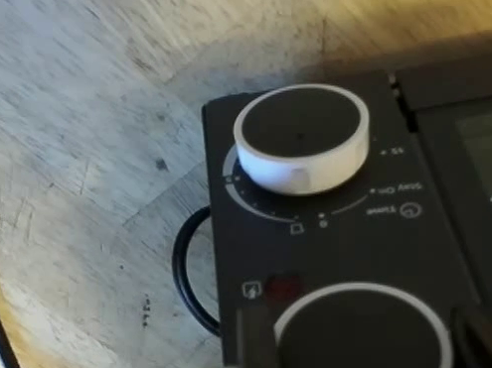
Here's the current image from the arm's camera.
The estimated width of the top knob located at x=300, y=129 is 3.9 centimetres.
